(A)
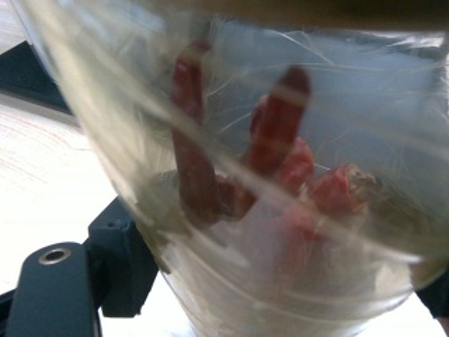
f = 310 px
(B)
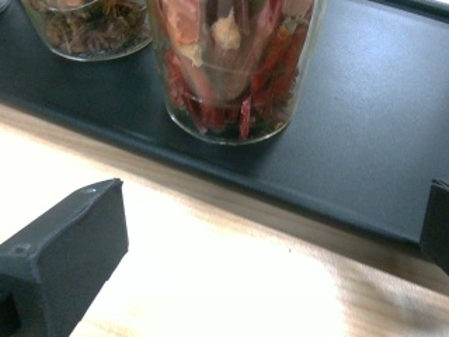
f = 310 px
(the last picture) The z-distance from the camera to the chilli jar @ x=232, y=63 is 0.105 m.
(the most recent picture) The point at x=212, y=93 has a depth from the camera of 0.116 m.
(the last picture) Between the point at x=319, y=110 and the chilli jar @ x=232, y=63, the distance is 0.062 m.
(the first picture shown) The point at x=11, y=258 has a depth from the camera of 0.171 m.
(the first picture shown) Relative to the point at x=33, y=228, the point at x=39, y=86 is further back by 0.074 m.
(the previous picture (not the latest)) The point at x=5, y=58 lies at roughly 0.287 m from the camera.
